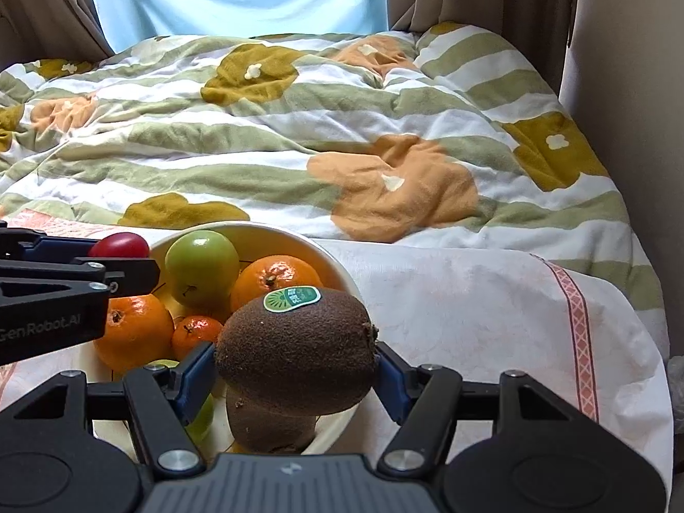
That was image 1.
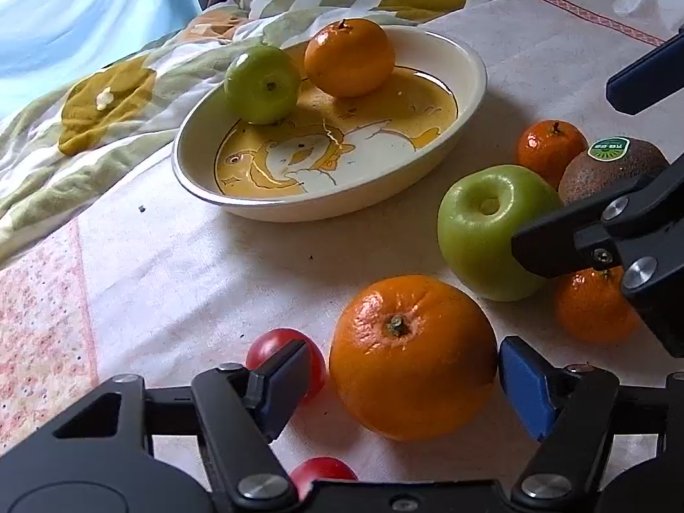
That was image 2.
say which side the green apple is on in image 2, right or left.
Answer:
Right.
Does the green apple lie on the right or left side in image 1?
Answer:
Left.
